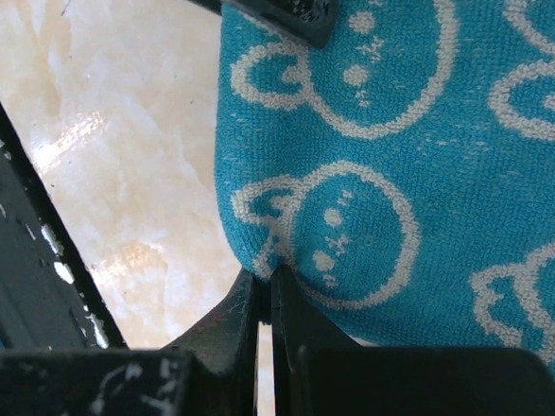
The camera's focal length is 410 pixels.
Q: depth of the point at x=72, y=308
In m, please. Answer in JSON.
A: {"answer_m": 0.188}
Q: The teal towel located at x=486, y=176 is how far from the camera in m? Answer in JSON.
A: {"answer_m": 0.116}
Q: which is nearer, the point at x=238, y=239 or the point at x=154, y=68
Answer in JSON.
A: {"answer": "point at x=238, y=239"}
